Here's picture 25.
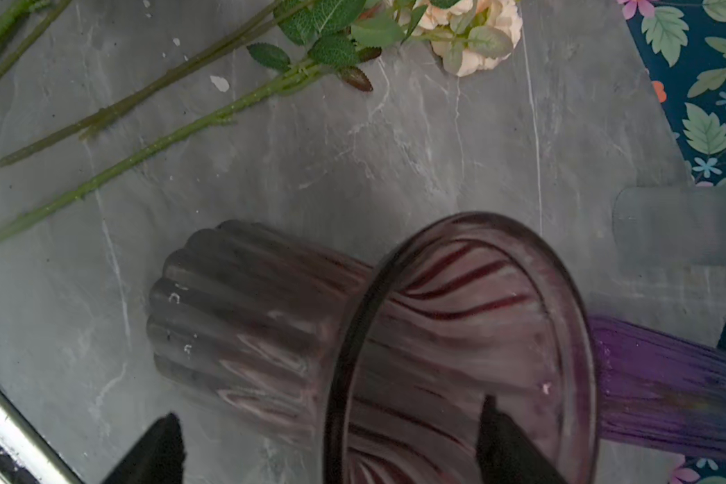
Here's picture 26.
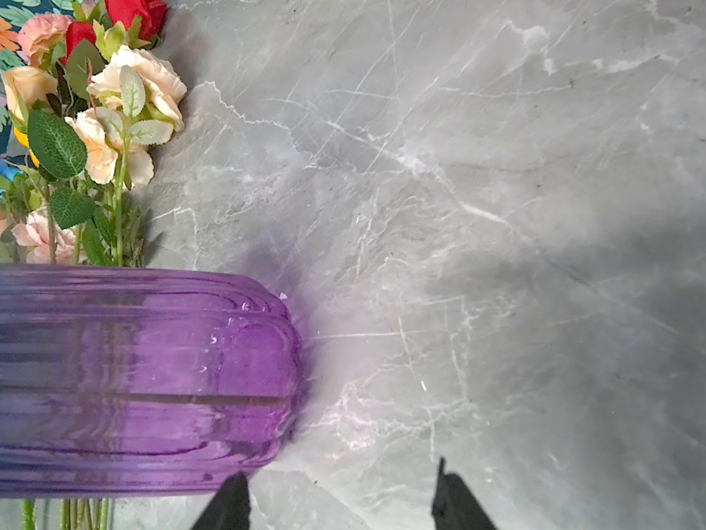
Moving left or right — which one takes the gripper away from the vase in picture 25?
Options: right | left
left

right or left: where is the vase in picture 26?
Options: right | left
left

